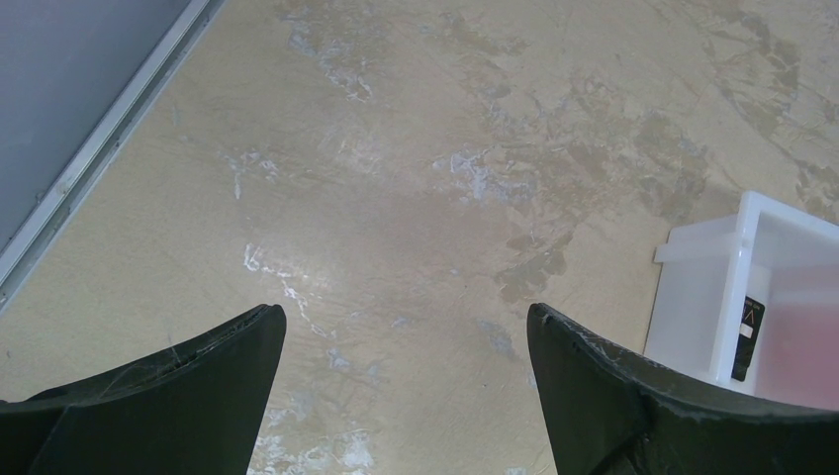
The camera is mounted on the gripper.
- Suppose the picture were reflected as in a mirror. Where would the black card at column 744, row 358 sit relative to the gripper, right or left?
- Left.
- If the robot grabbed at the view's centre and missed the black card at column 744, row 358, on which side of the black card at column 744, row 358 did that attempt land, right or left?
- Left.
